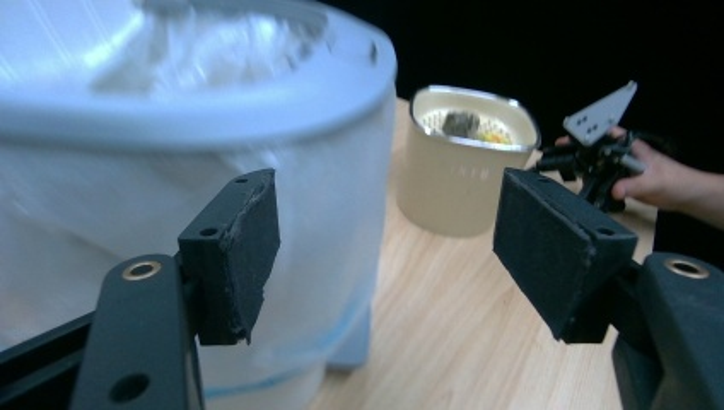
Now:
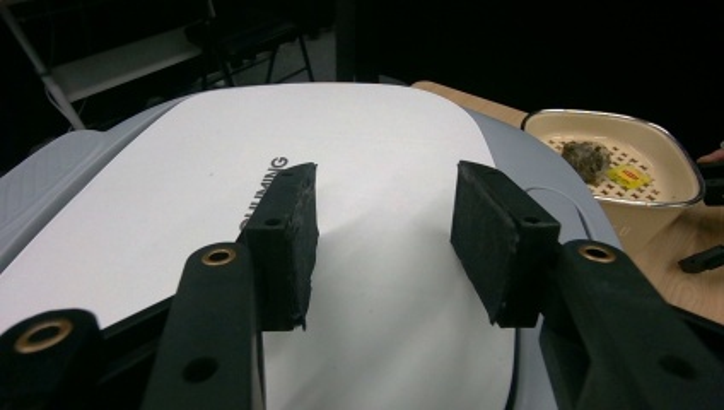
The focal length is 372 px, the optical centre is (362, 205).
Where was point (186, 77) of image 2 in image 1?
hidden
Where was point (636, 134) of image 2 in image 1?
[500, 110]
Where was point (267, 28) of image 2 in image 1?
hidden
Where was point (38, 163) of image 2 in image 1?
out of view
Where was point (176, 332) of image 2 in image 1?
on the gripper
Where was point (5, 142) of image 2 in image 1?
out of view
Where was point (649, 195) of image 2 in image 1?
[504, 149]
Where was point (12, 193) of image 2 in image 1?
out of view
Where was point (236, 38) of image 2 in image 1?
hidden
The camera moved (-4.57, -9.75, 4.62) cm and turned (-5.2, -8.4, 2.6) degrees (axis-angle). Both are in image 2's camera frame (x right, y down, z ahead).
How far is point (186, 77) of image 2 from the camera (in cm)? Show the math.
Match in image 1: hidden, so can't triangulate
Estimated depth ≈ 201.3 cm
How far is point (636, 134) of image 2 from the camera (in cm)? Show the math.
Match in image 1: (500, 110)
Lens distortion: small
Without the rotation = (500, 110) rotated by (5.2, 8.4, -2.6) degrees = (566, 57)
Parallax in y = 57 - 134 = -77 px
Pixels from centre = 57 - 205 = -148 px
Depth = (focal length · move down - pixels from centre · move ahead) / parallax = (372 · (-9.75) - (-148) · 4.62) / (-77) = (-3627 - (-683.76)) / (-77) = -2943.24 / (-77) = 38.2 cm
